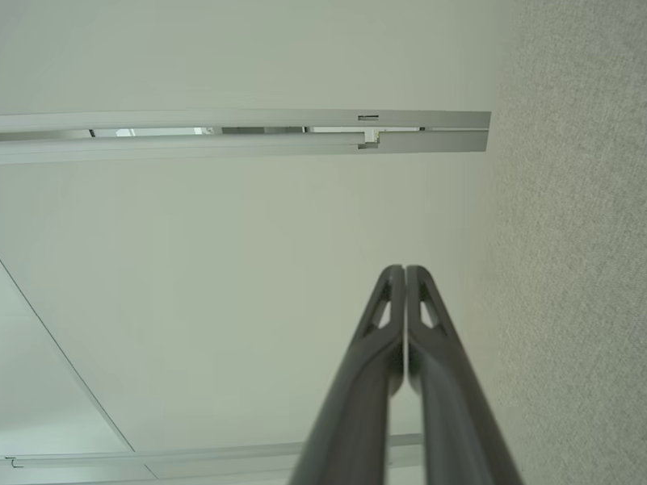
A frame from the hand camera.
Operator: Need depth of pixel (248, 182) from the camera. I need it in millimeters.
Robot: The depth is 777 mm.
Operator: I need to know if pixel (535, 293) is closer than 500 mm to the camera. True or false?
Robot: true
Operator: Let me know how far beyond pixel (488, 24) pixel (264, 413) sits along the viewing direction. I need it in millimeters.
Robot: Just about 597 mm.
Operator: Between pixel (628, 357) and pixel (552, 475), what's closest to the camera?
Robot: Pixel (628, 357), I think.
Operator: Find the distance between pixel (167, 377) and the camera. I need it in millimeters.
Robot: Pixel (167, 377) sits about 1111 mm away.
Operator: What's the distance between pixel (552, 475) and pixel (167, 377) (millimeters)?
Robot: Roughly 1046 mm in a straight line.
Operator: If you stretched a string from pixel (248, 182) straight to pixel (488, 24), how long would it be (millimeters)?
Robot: The distance is about 490 mm.
